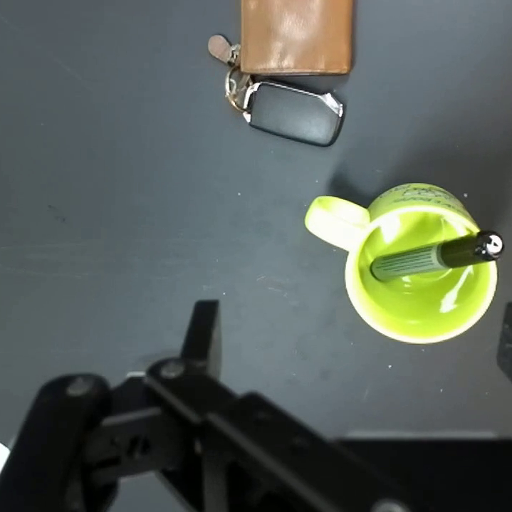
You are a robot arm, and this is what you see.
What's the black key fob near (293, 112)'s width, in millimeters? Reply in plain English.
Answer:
The width across the black key fob near (293, 112) works out to 35 mm.
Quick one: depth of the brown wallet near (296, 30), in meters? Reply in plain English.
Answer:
The range from the camera to the brown wallet near (296, 30) is 0.356 m.
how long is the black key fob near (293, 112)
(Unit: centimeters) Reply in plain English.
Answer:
Judging from the image, the black key fob near (293, 112) is about 7.4 cm long.
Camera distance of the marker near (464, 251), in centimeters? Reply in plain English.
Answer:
From the viewpoint of this photo, the marker near (464, 251) is 28.7 cm away.
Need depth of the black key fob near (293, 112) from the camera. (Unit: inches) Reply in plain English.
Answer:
Seen from the camera, the black key fob near (293, 112) lies at a depth of 15.1 in.
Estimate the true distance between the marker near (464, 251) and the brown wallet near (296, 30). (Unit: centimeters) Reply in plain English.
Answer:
From the marker near (464, 251) to the brown wallet near (296, 30) it is 18.8 cm.
